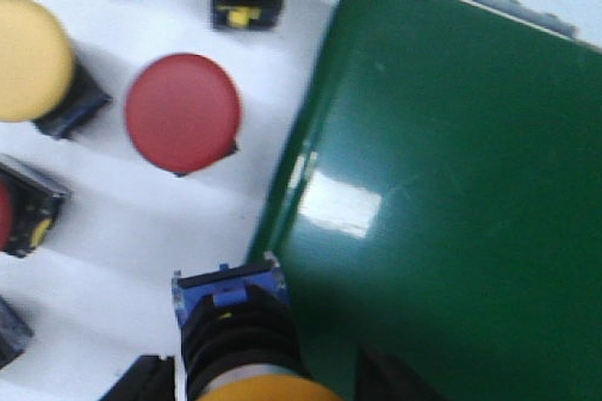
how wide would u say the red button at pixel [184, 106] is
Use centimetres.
roughly 4 centimetres
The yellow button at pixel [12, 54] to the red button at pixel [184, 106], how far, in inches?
roughly 2 inches
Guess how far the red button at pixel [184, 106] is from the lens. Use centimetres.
roughly 19 centimetres
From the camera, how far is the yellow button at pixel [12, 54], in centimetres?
roughly 18 centimetres
